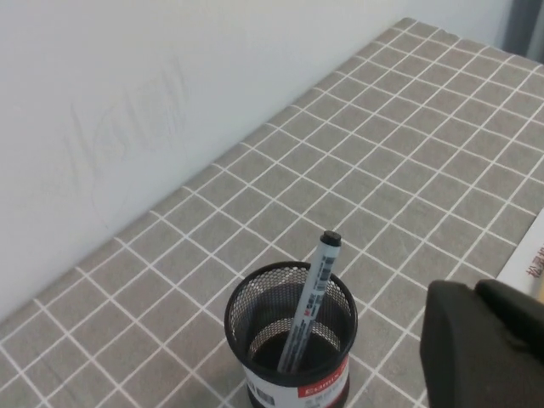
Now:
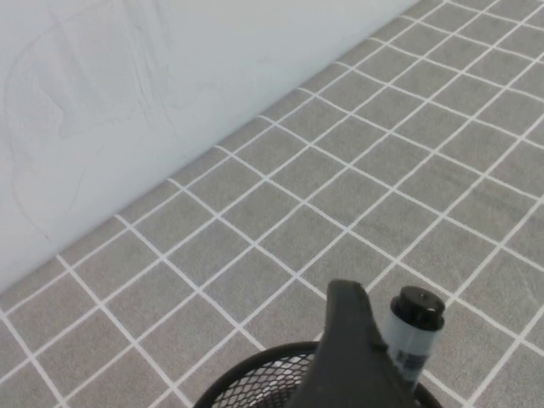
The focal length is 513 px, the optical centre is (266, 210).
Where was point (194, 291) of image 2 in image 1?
[208, 255]
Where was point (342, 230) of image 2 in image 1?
[298, 216]
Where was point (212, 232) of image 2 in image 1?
[216, 220]
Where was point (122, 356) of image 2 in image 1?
[169, 294]
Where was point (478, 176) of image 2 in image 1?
[380, 181]
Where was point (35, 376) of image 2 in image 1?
[115, 308]
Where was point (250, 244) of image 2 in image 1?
[241, 226]
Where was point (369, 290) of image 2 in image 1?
[314, 250]
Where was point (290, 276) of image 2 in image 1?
[267, 244]
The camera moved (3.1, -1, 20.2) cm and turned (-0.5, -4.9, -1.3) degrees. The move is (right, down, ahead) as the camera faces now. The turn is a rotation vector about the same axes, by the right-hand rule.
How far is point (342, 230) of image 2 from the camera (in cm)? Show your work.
Same point in image 1: (298, 216)
Lens distortion: small
Without the rotation = (298, 216) rotated by (0.5, 4.9, 1.3) degrees = (342, 213)
Disparity in y = 213 - 230 = -17 px
Pixels from centre = 213 - 210 = 3 px
Depth = (focal length × move down - pixels from centre × move ahead) / disparity = (513 × (-1) - 3 × 20.2) / (-17) = (-513 - 60.6) / (-17) = -573.6 / (-17) = 33.7 cm
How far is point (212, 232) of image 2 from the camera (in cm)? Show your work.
Same point in image 1: (216, 220)
Lens distortion: small
Without the rotation = (216, 220) rotated by (0.5, 4.9, 1.3) degrees = (260, 215)
Disparity in x = 260 - 212 = 48 px
Pixels from centre = 260 - 266 = -6 px
Depth = (focal length × move right - pixels from centre × move ahead) / disparity = (513 × 3.1 - (-6) × 20.2) / 48 = (1590.3 - (-121.2)) / 48 = 1711.5 / 48 = 35.7 cm
